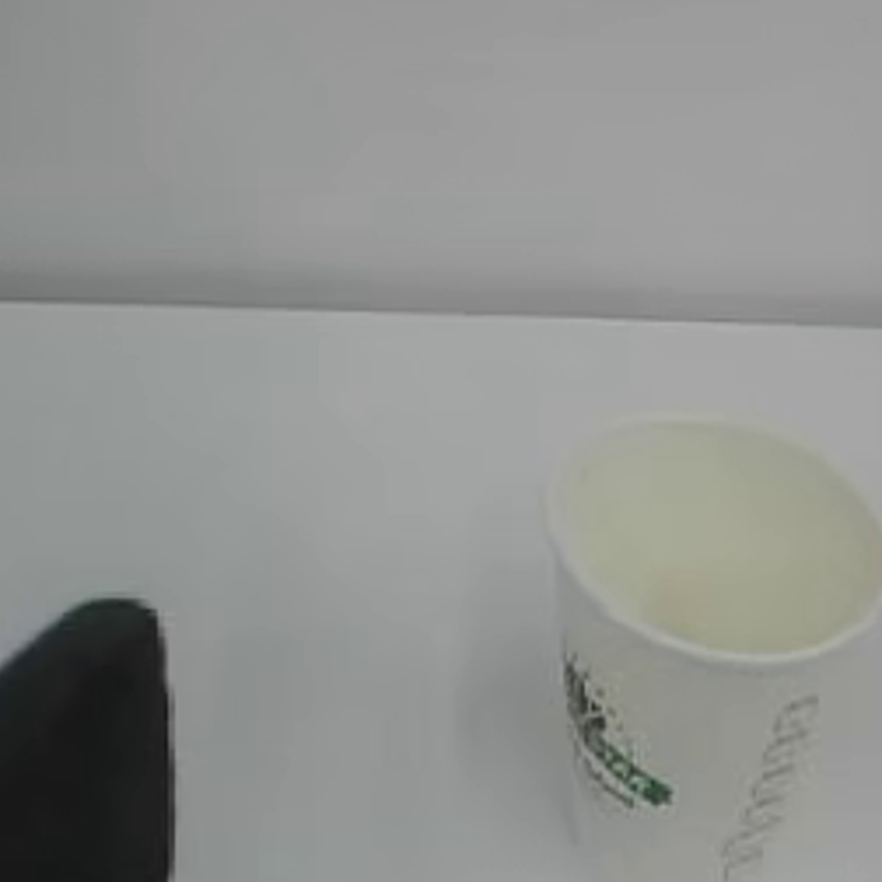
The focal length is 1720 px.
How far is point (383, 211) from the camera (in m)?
0.696
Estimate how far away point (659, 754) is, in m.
0.425
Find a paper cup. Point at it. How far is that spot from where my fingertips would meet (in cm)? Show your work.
Where the fingertips would meet: at (627, 725), depth ≈ 12.0 cm
Paper cup: at (722, 565), depth ≈ 48.2 cm
Ahead = object depth - fingertip depth = 48.2 - 12.0 = 36.2 cm
Right of the fingertips ≈ 3.3 cm
Down from the fingertips ≈ 5.0 cm
Total distance = sqrt(ahead^2 + right^2 + down^2) = sqrt(36.2^2 + 3.3^2 + 5.0^2) = 36.7 cm
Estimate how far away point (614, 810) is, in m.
0.452
